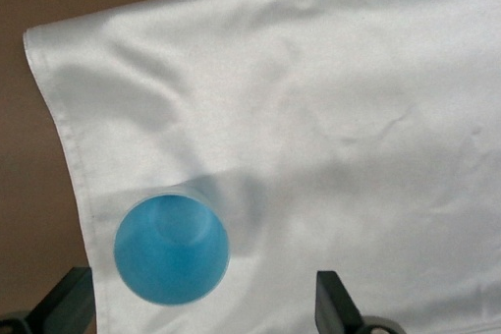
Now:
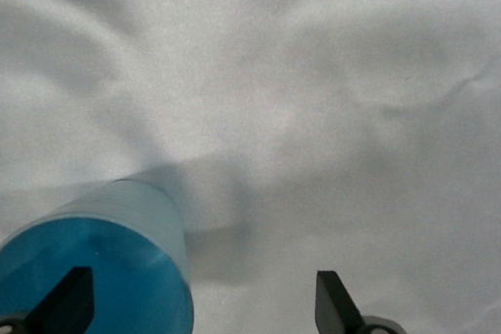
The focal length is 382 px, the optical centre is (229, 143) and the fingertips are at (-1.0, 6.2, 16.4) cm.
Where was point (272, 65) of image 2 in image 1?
[271, 112]
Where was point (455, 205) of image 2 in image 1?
[393, 202]
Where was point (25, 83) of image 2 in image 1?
[118, 124]
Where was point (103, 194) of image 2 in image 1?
[163, 195]
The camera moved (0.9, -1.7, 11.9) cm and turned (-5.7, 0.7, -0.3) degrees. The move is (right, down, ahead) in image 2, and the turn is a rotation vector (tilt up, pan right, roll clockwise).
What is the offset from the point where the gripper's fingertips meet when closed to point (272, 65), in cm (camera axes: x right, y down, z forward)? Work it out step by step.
Match in image 1: (271, 112)
Lens distortion: small
With the camera's turn undone = (271, 112) rotated by (5.7, -0.7, 0.3) degrees = (267, 74)
Parallax in y = 74 - 65 = 9 px, too small to triangulate
Depth by eye: about 19.9 cm
Right of the camera = (x - centre x) * depth / focal length = (272 - 229) * 19.9 / 382 = 2.2 cm
Down from the camera = (y - centre y) * depth / focal length = (65 - 143) * 19.9 / 382 = -4.1 cm
Offset = (right, down, depth) - fingertips = (2.2, -4.1, 19.9) - (-1.0, 6.2, 16.4) = (3.2, -10.3, 3.5) cm
Between the fingers? no
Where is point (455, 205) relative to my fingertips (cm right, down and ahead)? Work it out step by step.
Match in image 1: (393, 202)
Lens distortion: small
With the camera's turn undone = (393, 202) rotated by (5.7, -0.7, 0.3) degrees = (386, 164)
Parallax in x = 386 - 455 = -69 px
Pixels from centre = 386 - 229 = 157 px
Depth = (focal length * move right - pixels from centre * move ahead) / parallax = (382 * 0.9 - 157 * 11.9) / (-69) = (343.8 - 1868.3) / (-69) = -1524.5 / (-69) = 22.1 cm
Right of the camera: about 13.2 cm
Down from the camera: about 3.6 cm
Offset = (right, down, depth) - fingertips = (13.2, 3.6, 22.1) - (-1.0, 6.2, 16.4) = (14.2, -2.6, 5.7) cm
Between the fingers? no
